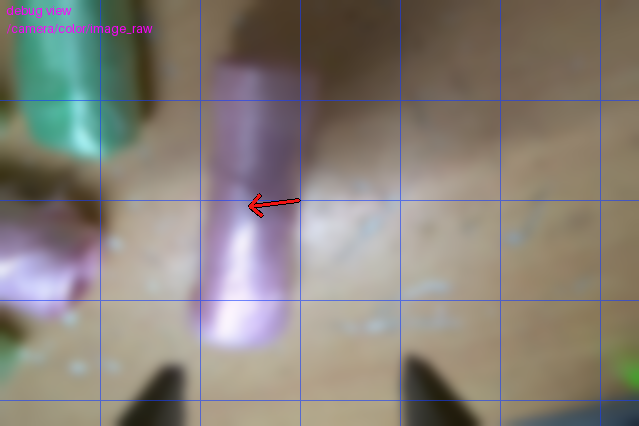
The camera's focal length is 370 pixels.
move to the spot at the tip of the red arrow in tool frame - Left: 1.3 cm, up: 2.1 cm and forward: 4.8 cm.
